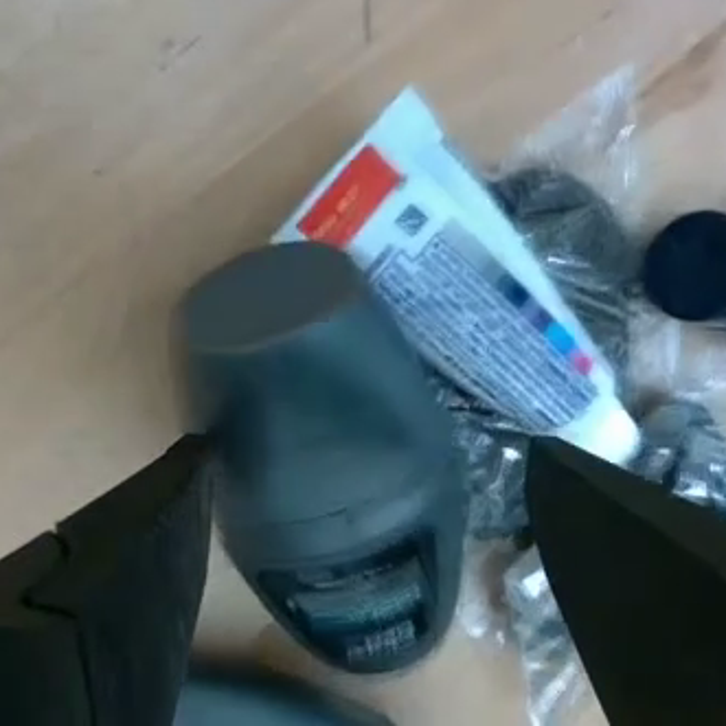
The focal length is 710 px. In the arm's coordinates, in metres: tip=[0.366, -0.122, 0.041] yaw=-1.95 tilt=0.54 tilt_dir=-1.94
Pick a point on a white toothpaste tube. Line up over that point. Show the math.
White toothpaste tube: at (404, 209)
Going straight down, the gripper lands at: (359, 457)
Gap right in the picture ≈ 0.026 m
Gap up in the picture ≈ 0.033 m
Picture right, in the arm's axes = (cos(yaw), sin(yaw)) = (cos(-1.95), sin(-1.95)) = (-0.370, -0.929)
Picture up, in the arm's axes = (-sin(yaw), cos(yaw)) = (0.929, -0.370)
Move = gap right · picture right + gap up · picture up = 0.026 · (-0.370, -0.929) + 0.033 · (0.929, -0.370) = (0.021, -0.036) m
New position = tip + move = (0.366, -0.122) + (0.021, -0.036) = (0.387, -0.158) m
Length of the move = √(0.021² + (-0.036)²) = 0.042 m
Lined up before the move (within 0.02 m)? 0.042 ≥ 0.02, so no
